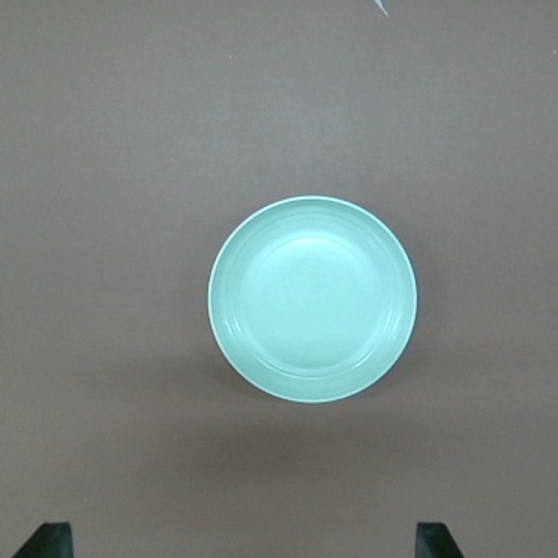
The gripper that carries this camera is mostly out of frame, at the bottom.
1. Hey, is the hand aimed at the green plate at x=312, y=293 to within about 33 mm?
No
